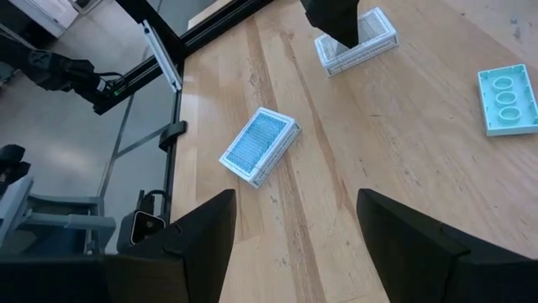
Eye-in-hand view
Q: Looking at the image, how far left or right of the fingertips is the white box at pixel (378, 34)?
A: 0.118 metres to the right
Q: Looking down the gripper's axis, how far ahead of the tips is the white box at pixel (378, 34)?
A: About 0.255 metres
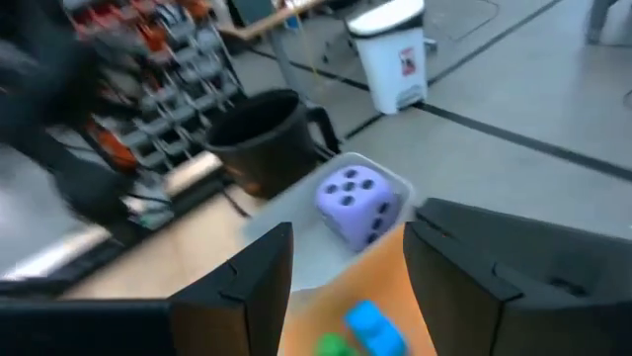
Q: Looking at the image, how far left or right of the fingertips is the purple dice?
A: 0.036 metres to the right
Q: Looking down the gripper's axis, how far ahead of the tips is the purple dice?
A: About 0.250 metres
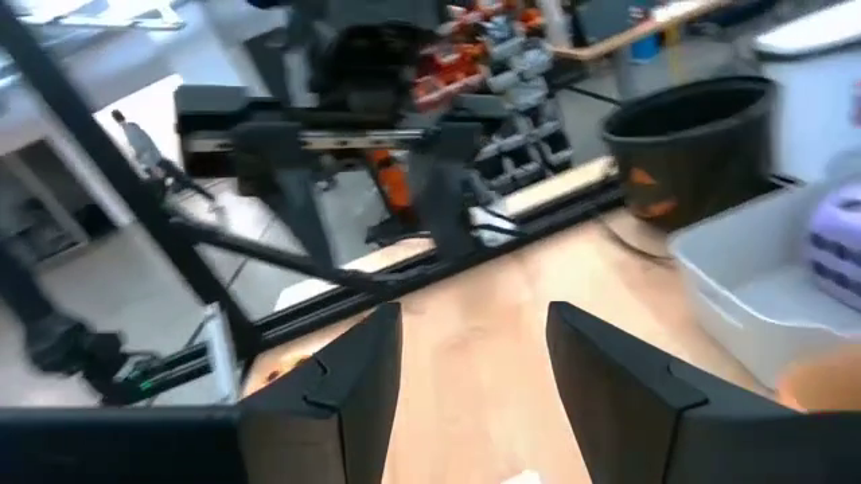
Q: Looking at the image, how far left or right of the fingertips is the purple dice?
A: 0.302 metres to the right
Q: Looking down the gripper's axis, how far ahead of the tips is the purple dice?
A: About 0.219 metres
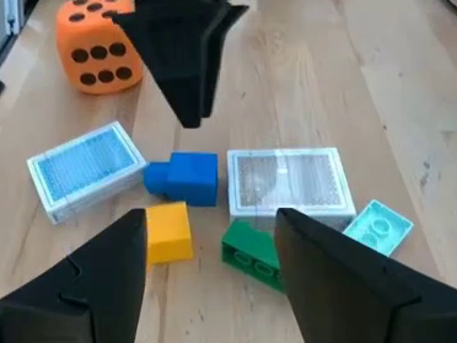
Q: Looking at the image, how far left or right of the fingertips is the small green brick at pixel (248, 245)?
A: 0.040 metres to the right
Q: Looking down the gripper's axis, how far ahead of the tips is the small green brick at pixel (248, 245)?
A: About 0.131 metres
